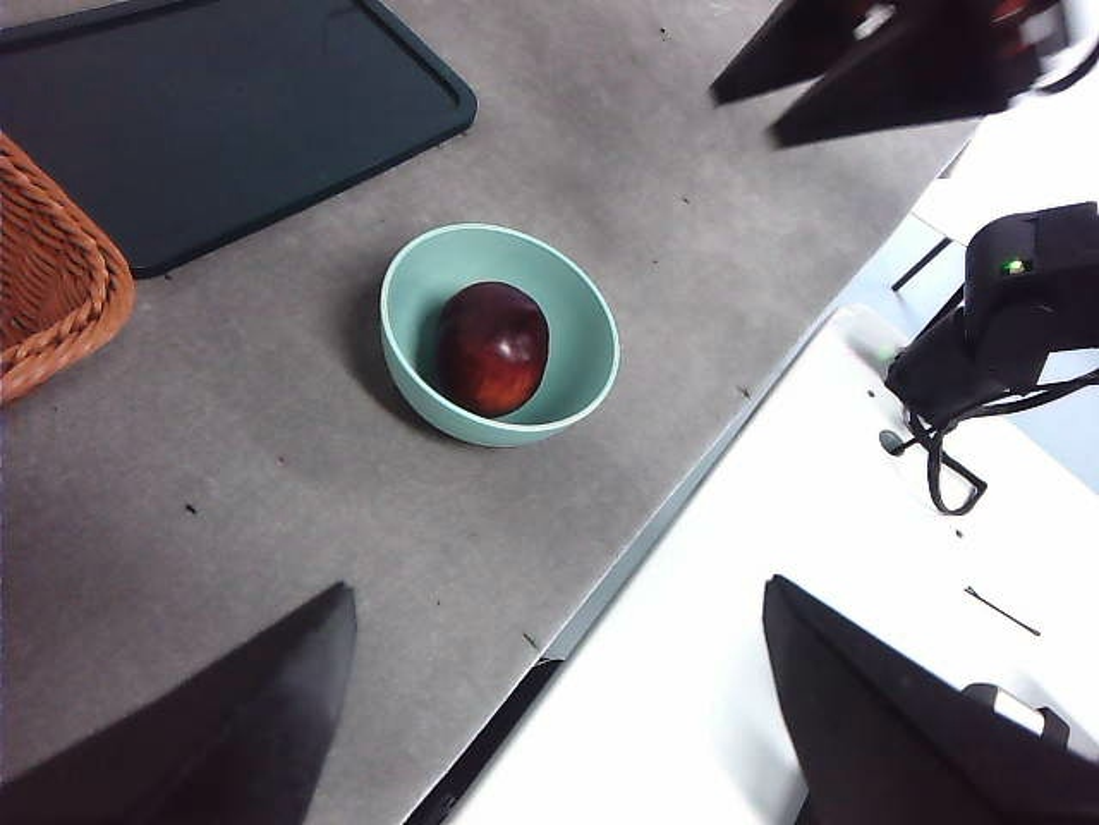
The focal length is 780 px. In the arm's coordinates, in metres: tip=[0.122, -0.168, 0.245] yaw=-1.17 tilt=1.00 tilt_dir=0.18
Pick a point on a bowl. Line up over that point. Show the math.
Bowl: pixel (586, 370)
Going straight down, the gripper lands at: (372, 813)
Offset right in the picture ~ 0.077 m
Offset up in the picture ~ 0.206 m
Picture right, in the arm's axes = (cos(yaw), sin(yaw)) = (cos(-1.17), sin(-1.17)) = (0.390, -0.921)
Picture up, in the arm's axes = (-sin(yaw), cos(yaw)) = (0.921, 0.390)
Move = offset right * picture right + offset up * picture up = 0.077 * (0.390, -0.921) + 0.206 * (0.921, 0.390) = (0.220, 0.009) m
Goal = tip + move = (0.122, -0.168) + (0.220, 0.009) = (0.342, -0.159) m
Length of the move = sqrt(0.220**2 + 0.009**2) = 0.220 m
Lined up to begin with (within 0.02 m)? 0.220 >= 0.02, so no
